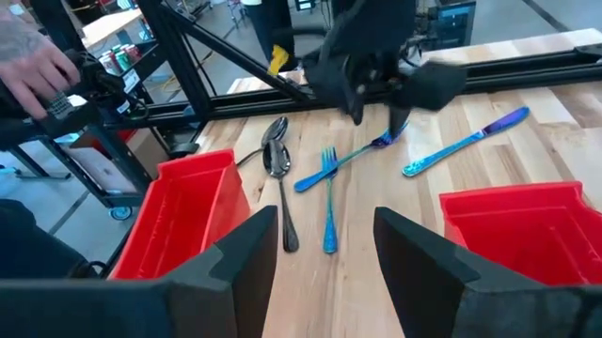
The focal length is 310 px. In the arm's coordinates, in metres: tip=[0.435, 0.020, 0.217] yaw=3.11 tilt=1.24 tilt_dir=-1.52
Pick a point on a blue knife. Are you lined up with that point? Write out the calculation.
Blue knife: at (467, 141)
Where the gripper would land if it went straight down: below the picture
Gap right in the picture ≈ 0.179 m
Gap up in the picture ≈ 0.283 m
Picture right, in the arm's axes = (cos(yaw), sin(yaw)) = (cos(3.11), sin(3.11)) = (-1.000, 0.032)
Picture up, in the arm's axes = (-sin(yaw), cos(yaw)) = (-0.032, -1.000)
Move = gap right × picture right + gap up × picture up = 0.179 × (-1.000, 0.032) + 0.283 × (-0.032, -1.000) = (-0.188, -0.277) m
Target = tip + move = (0.435, 0.020) + (-0.188, -0.277) = (0.247, -0.257) m
Length of the move = √((-0.188)² + (-0.277)²) = 0.335 m
Lined up (within 0.02 m)? 0.335 ≥ 0.02, so no
